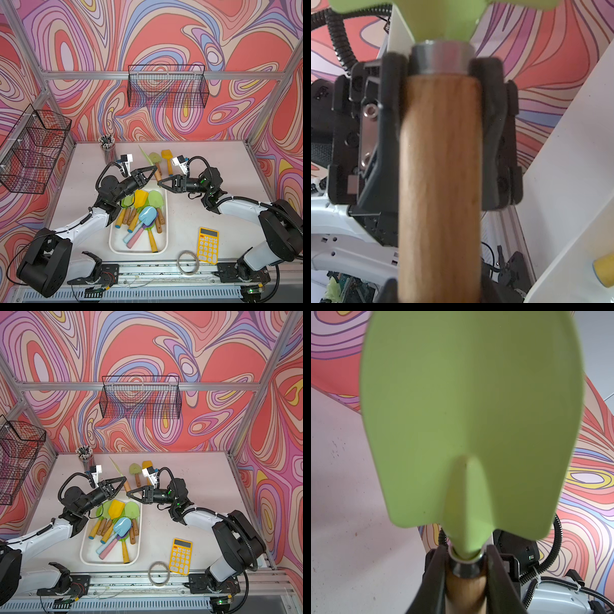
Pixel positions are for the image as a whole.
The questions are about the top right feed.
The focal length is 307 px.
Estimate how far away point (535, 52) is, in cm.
63.9
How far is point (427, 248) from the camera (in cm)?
7.7
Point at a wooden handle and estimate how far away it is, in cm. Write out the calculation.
Pixel: (438, 177)
Edges: (398, 216), (480, 217)
Size in the image = √((480 − 398)² + (217 − 216)²) = 82 px
Real size ≈ 2.1 cm
Depth = focal length × real size / size in the image = 307 × 2.1 / 82 = 7.9 cm
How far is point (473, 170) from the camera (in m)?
0.079
